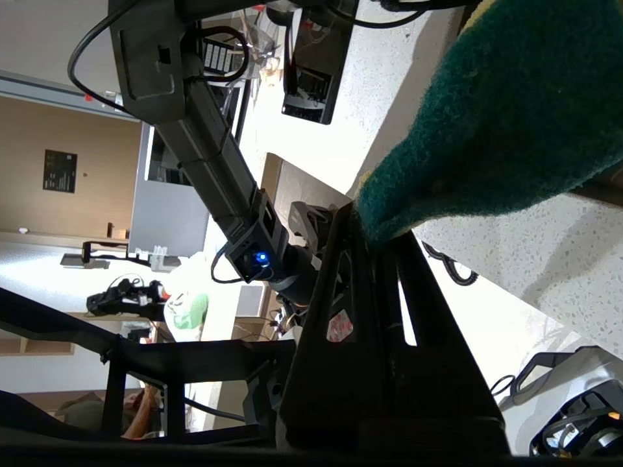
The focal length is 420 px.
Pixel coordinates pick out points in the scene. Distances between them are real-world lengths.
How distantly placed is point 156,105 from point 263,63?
0.847 meters

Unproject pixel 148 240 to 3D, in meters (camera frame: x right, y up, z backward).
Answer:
(-0.712, -0.032, -1.860)

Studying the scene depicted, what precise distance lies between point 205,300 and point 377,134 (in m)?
1.174

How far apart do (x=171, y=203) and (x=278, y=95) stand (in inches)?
34.01

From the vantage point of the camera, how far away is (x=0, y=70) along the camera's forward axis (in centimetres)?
153.0

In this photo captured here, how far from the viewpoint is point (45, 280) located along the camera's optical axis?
3074 mm

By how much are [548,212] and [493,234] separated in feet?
0.206

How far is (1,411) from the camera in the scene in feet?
0.718

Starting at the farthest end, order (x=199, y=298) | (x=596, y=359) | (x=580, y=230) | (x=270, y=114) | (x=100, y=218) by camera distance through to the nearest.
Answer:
(x=100, y=218) → (x=199, y=298) → (x=270, y=114) → (x=596, y=359) → (x=580, y=230)

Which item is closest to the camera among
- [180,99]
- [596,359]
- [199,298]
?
[180,99]

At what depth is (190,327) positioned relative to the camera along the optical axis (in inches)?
65.15

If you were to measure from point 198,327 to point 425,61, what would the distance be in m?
1.403

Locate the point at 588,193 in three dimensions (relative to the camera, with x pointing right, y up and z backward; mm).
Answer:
(218, 31, -320)

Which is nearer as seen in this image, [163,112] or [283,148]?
[163,112]

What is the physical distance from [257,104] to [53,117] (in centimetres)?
241.5

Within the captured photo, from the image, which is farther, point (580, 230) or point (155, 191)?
point (155, 191)

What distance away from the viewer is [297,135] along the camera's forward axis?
3.125ft

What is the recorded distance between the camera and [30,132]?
296.2 centimetres

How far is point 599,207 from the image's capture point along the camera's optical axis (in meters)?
0.305

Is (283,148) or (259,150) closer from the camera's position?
(283,148)

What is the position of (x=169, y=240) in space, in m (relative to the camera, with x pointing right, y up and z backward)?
(-0.625, -0.030, -1.870)

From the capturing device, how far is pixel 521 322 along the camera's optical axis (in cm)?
133.5

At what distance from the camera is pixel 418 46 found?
54.1 cm
